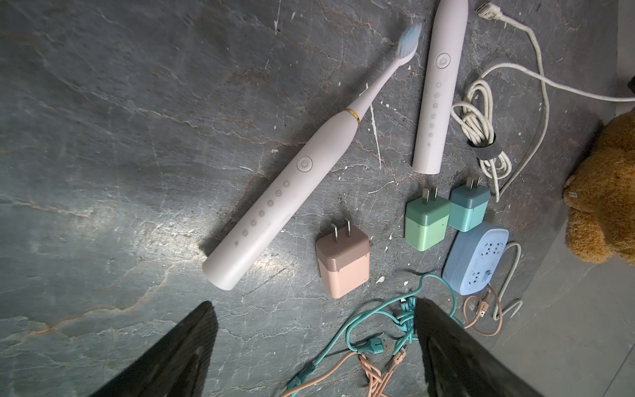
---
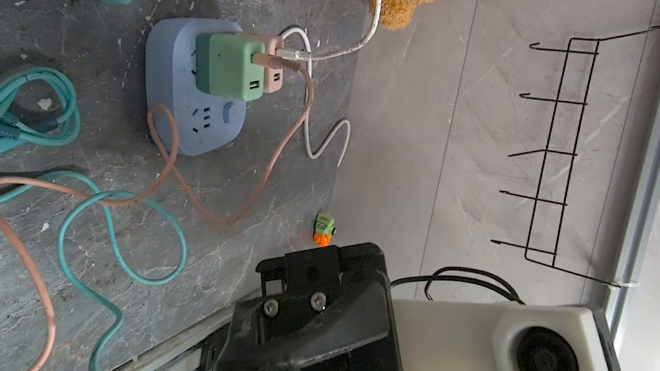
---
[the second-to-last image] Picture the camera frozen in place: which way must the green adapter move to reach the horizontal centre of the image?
left

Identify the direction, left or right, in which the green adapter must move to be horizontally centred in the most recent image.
right

